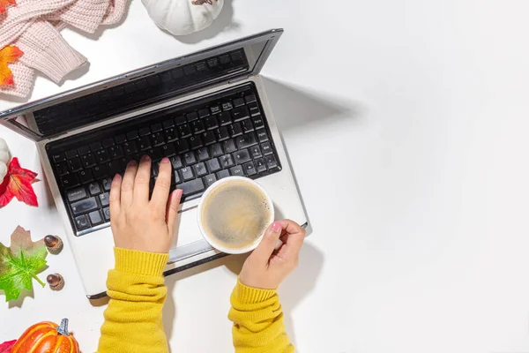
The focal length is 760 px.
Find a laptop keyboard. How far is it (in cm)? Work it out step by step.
Position in the image: (174, 138)
Edges: (57, 182), (267, 125)
Span in the image = sqrt((267 - 57)^2 + (182 - 125)^2) = 218 px
True span: about 28.3 cm
Distance from the camera = focal length * true span / span in the image = 760 * 28.3 / 218 = 98.7 cm
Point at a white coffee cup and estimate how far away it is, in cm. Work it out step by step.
Position in the image: (201, 210)
Edges: (222, 251), (241, 176)
Span in the image = sqrt((241 - 222)^2 + (251 - 176)^2) = 77 px
True span: about 9.9 cm
Distance from the camera = focal length * true span / span in the image = 760 * 9.9 / 77 = 97.7 cm
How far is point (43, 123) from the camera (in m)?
0.96
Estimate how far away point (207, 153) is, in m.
1.00
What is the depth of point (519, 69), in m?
1.09
